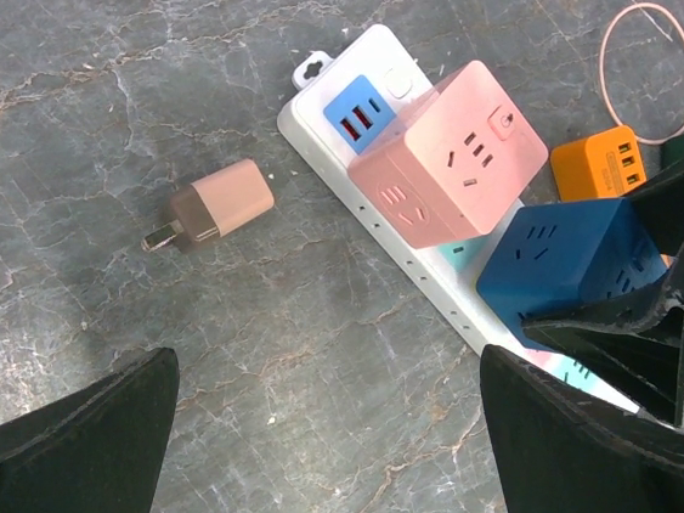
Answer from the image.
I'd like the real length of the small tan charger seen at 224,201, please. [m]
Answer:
0.063 metres
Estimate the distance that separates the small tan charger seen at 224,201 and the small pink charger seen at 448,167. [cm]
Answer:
10.0 centimetres
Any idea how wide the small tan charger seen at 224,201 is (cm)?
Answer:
2.6 centimetres
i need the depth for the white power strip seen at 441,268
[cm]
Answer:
29.4 centimetres
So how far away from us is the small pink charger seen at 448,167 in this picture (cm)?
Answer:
22.6 centimetres
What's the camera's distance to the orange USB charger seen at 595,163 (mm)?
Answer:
341 millimetres
